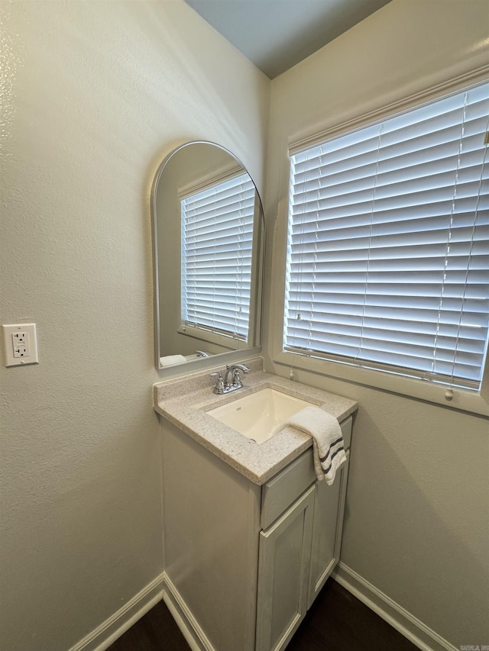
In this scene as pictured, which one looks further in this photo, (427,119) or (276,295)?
(276,295)

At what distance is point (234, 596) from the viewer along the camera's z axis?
2.98 feet

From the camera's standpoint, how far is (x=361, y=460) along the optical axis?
4.22 feet

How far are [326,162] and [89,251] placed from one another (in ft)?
3.66

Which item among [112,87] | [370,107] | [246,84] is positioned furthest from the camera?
[246,84]

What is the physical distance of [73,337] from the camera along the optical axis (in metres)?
0.94

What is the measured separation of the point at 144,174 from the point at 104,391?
2.81 ft

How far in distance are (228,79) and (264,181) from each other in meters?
0.47

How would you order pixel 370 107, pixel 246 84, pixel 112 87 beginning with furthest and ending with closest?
pixel 246 84 > pixel 370 107 > pixel 112 87

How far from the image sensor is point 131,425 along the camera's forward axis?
3.67 feet

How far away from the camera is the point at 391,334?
1.15 m

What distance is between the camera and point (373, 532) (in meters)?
1.27

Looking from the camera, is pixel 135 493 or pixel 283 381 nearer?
pixel 135 493

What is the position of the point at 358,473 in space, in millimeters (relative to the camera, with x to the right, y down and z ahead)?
(555, 720, 1298)

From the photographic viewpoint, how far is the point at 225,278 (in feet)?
4.77

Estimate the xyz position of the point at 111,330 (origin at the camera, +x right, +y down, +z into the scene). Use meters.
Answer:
(-0.51, 0.02, 1.02)

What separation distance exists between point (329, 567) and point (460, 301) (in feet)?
4.39

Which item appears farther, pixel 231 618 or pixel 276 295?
pixel 276 295

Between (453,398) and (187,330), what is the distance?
3.71 ft

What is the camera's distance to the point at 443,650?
3.59 ft

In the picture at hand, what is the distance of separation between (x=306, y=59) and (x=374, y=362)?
1.50 meters

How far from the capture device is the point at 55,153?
0.84 metres

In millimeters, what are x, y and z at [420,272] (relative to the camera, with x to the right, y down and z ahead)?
(696, -211, 1056)
